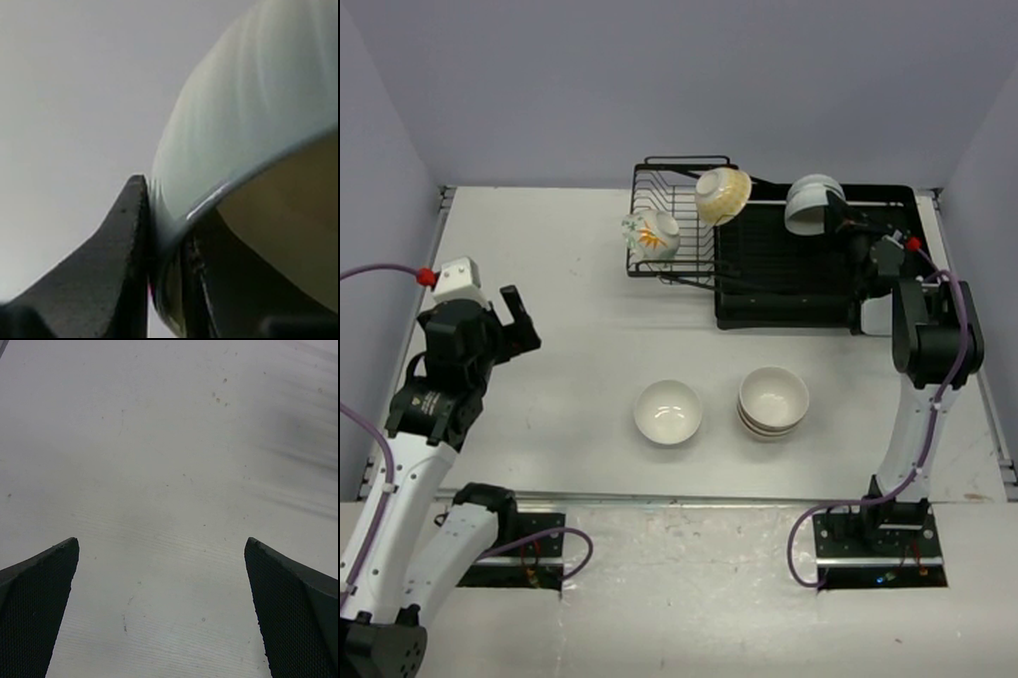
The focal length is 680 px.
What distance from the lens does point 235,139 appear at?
107 millimetres

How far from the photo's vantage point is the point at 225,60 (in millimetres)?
117

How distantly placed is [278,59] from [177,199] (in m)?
0.029

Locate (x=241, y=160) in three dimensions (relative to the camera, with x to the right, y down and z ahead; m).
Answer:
(0.011, -0.001, 0.105)

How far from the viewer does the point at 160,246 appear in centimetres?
11.8

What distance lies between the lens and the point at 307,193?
16.9 centimetres

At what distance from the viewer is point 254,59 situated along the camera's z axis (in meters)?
0.110

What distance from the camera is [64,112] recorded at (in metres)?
0.554

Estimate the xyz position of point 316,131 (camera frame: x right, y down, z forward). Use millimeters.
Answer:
(21, -6, 97)

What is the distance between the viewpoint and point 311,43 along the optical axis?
10.3 cm

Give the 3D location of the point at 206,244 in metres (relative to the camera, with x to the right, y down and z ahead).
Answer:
(0.006, 0.011, 0.105)

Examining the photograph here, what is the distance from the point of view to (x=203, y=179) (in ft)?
0.363

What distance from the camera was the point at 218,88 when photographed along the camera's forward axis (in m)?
0.115
